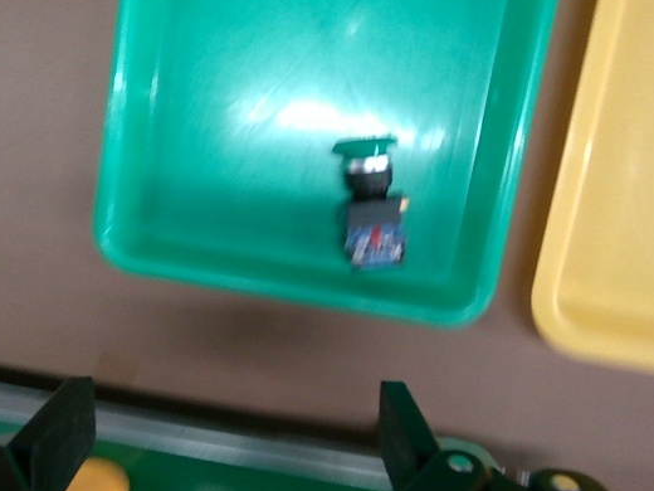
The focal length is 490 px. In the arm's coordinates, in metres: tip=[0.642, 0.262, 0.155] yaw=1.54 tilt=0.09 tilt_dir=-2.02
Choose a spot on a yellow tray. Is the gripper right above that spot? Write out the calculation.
Yellow tray: pixel (604, 276)
Where the gripper would land: (273, 293)
Error right in the picture ≈ 0.211 m
Error up in the picture ≈ 0.007 m
Picture right, in the arm's axes = (cos(yaw), sin(yaw)) = (cos(1.54), sin(1.54)) = (0.031, 1.000)
Picture up, in the arm's axes = (-sin(yaw), cos(yaw)) = (-1.000, 0.031)
Move = error right × picture right + error up × picture up = 0.211 × (0.031, 1.000) + 0.007 × (-1.000, 0.031) = (0.000, 0.211) m
Goal = tip + move = (0.642, 0.262) + (0.000, 0.211) = (0.642, 0.473) m
Distance to move = √(0.000² + 0.211²) = 0.211 m
Lined up (within 0.02 m)? 0.211 ≥ 0.02, so no
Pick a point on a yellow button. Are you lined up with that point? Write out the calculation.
Yellow button: pixel (98, 490)
Where the gripper would land: (273, 293)
Error right in the picture ≈ -0.091 m
Error up in the picture ≈ -0.095 m
Picture right, in the arm's axes = (cos(yaw), sin(yaw)) = (cos(1.54), sin(1.54)) = (0.031, 1.000)
Picture up, in the arm's axes = (-sin(yaw), cos(yaw)) = (-1.000, 0.031)
Move = error right × picture right + error up × picture up = -0.091 × (0.031, 1.000) + (-0.095) × (-1.000, 0.031) = (0.092, -0.094) m
Goal = tip + move = (0.642, 0.262) + (0.092, -0.094) = (0.734, 0.168) m
Distance to move = √(0.092² + (-0.094)²) = 0.132 m
Lined up (within 0.02 m)? 0.132 ≥ 0.02, so no
